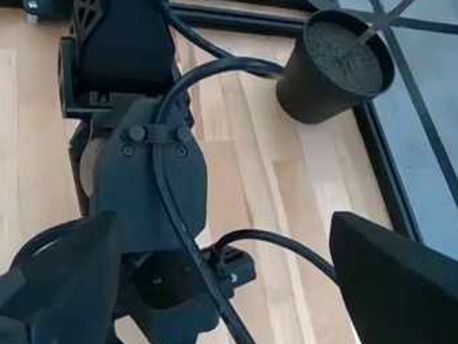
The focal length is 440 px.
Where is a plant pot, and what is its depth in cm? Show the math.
Location: (325, 86)
Edges: (309, 21), (347, 108)
Size in the image = √((347 - 309)² + (108 - 21)²) = 95 px
Actual size ≈ 11.3 cm
Depth = focal length · actual size / size in the image = 440 · 11.3 / 95 = 52.3 cm
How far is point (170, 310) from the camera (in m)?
0.244
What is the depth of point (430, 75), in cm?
217.5
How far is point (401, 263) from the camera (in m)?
0.076
